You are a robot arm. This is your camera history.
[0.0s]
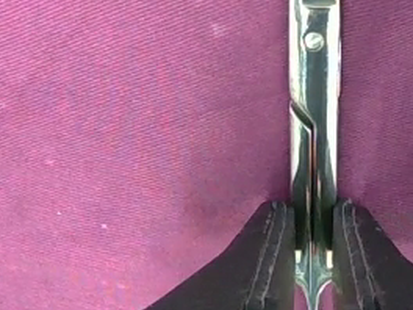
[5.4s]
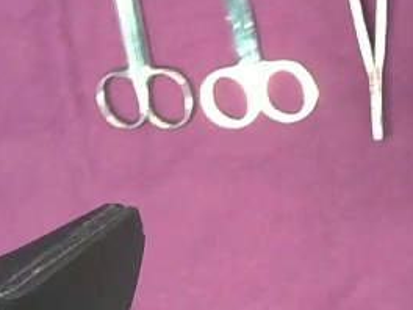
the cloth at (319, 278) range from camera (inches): 12
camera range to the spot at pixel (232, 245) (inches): 12
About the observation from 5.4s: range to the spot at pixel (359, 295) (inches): 12
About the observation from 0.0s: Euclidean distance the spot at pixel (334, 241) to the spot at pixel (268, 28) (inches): 2
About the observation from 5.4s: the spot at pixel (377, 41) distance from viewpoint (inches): 10
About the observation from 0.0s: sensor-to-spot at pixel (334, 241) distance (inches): 6
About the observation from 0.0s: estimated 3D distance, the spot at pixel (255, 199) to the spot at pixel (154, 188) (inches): 1
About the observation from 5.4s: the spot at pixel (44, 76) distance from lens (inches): 12
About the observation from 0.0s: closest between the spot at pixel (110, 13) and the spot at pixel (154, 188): spot at pixel (110, 13)
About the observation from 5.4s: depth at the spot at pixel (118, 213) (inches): 6
